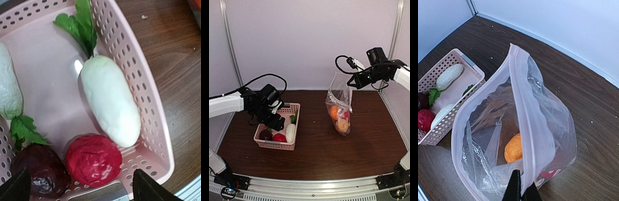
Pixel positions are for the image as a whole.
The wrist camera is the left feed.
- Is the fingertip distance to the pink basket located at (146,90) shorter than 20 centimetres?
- Yes.
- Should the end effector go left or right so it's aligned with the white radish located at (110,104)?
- Right.
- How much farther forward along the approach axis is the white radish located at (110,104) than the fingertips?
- 7.9 centimetres.
